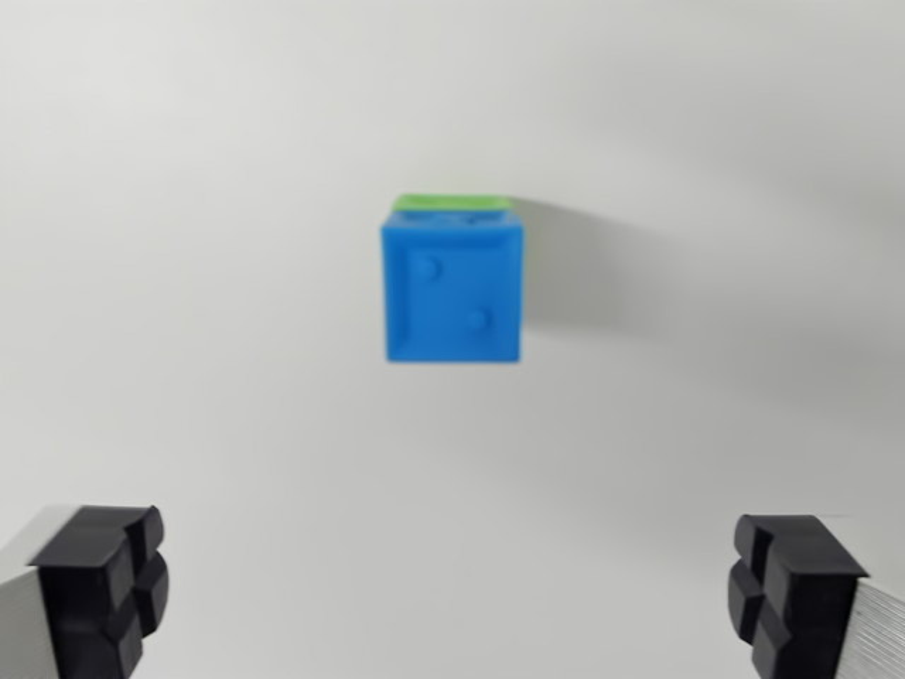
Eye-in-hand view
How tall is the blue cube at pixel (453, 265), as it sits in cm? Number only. 10.1
